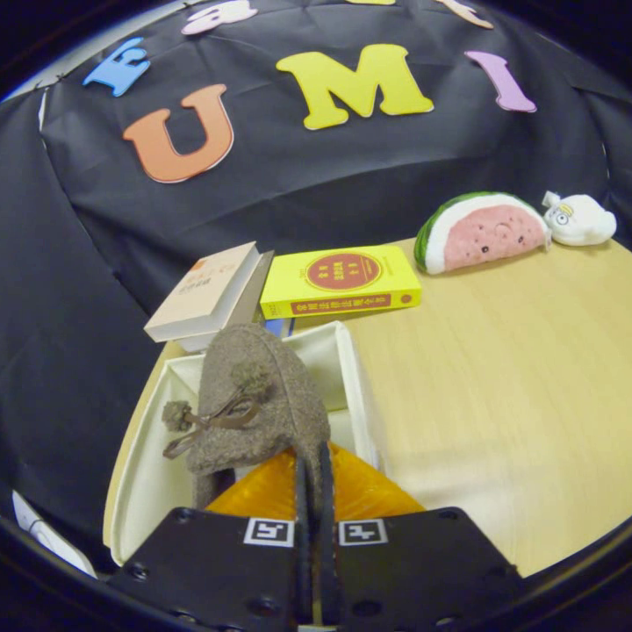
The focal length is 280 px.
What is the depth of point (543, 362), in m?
0.278
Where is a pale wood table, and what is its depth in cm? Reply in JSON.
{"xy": [528, 395], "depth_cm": 25.3}
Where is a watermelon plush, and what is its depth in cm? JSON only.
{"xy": [481, 233], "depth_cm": 43.0}
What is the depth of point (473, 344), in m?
0.350
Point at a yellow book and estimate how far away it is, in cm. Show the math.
Position in the image: (341, 282)
Edge pixels: (264, 287), (416, 274)
Size in the image = √((416 − 264)² + (287 − 274)²) = 153 px
Real size ≈ 26.2 cm
Distance = focal length × real size ÷ size in the image = 280 × 26.2 ÷ 153 = 47.9 cm
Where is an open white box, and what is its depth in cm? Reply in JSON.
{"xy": [149, 475], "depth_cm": 17.4}
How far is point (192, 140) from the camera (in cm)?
54.2
